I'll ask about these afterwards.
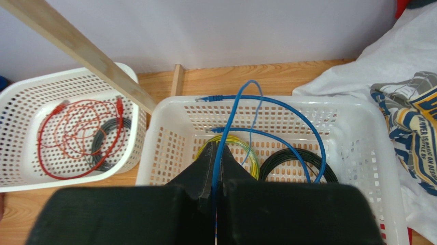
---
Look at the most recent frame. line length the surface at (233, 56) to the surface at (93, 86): 32.7 cm
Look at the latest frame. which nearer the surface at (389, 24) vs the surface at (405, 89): the surface at (405, 89)
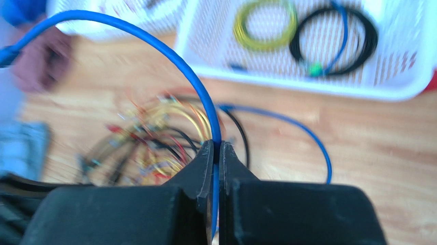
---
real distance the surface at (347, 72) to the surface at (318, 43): 7.5 cm
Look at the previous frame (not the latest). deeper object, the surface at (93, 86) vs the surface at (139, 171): the surface at (93, 86)
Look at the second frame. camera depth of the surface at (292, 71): 40.6 cm
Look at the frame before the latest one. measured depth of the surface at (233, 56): 46.0 cm
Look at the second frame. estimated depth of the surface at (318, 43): 40.2 cm
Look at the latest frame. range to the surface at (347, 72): 36.9 cm
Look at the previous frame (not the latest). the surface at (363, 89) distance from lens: 32.5 cm
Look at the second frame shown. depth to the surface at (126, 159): 47.2 cm
